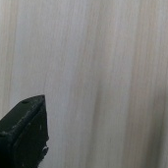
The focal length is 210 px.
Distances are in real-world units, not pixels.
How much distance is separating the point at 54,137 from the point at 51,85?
36mm

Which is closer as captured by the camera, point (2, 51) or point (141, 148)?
point (141, 148)

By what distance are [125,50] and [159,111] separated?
0.148 ft

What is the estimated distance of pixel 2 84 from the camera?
6.13 inches

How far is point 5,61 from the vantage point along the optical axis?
6.13 inches

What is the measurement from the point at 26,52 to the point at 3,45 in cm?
1.8

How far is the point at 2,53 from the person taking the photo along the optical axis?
0.156 meters

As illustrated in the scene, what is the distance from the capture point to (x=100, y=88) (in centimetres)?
14.1

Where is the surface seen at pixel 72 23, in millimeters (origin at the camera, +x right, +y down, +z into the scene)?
(-7, -40, 146)

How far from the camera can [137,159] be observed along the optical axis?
0.441 feet

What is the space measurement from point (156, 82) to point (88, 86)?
4.5 centimetres

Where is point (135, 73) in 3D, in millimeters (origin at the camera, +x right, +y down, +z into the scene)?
(33, -7, 136)

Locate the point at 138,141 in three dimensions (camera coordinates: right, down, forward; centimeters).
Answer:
(3.5, 3.7, 13.5)

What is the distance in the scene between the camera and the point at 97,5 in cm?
14.2

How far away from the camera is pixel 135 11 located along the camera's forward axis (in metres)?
0.137

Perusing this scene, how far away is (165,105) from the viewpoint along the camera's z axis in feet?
0.431

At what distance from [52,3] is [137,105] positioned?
8.9 centimetres

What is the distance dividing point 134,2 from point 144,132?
3.30 inches

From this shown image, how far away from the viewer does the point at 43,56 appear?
0.491ft

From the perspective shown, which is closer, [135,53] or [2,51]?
[135,53]
